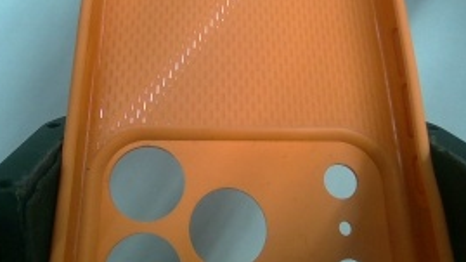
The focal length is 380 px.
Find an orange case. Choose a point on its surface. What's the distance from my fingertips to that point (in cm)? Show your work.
Where the fingertips would meet: at (234, 136), depth ≈ 11.4 cm
Orange case: at (246, 72), depth ≈ 8.5 cm
Forward = object depth - fingertip depth = 8.5 - 11.4 = -2.9 cm
Right of the fingertips ≈ 0.0 cm
Down from the fingertips ≈ -1.6 cm
Straight-line distance = √(forward² + right² + down²) = √((-2.9)² + 0.0² + (-1.6)²) = 3.3 cm
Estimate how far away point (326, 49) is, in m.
0.09
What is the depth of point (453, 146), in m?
0.07
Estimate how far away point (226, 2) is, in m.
0.09
